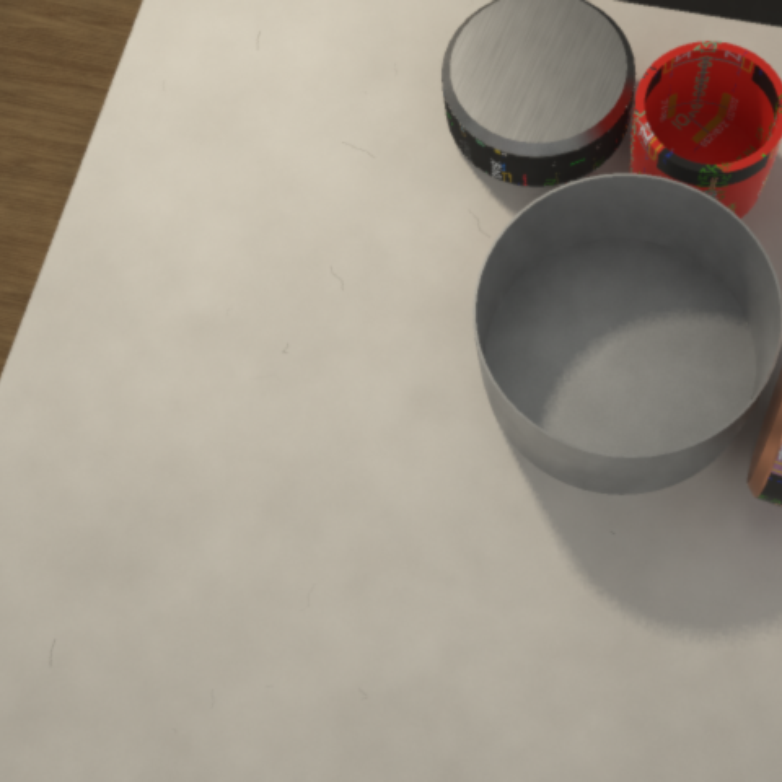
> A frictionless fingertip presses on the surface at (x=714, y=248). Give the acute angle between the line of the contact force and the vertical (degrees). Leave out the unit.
88
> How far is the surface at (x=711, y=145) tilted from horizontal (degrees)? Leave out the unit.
0
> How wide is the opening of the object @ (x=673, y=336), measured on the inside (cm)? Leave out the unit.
12
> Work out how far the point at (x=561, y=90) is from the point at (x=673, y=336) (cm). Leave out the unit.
12
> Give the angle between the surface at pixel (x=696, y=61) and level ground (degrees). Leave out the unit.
90
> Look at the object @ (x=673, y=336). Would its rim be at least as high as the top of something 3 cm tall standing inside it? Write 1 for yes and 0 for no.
1
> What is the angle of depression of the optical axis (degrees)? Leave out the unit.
69
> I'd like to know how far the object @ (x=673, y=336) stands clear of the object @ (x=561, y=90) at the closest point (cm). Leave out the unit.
3
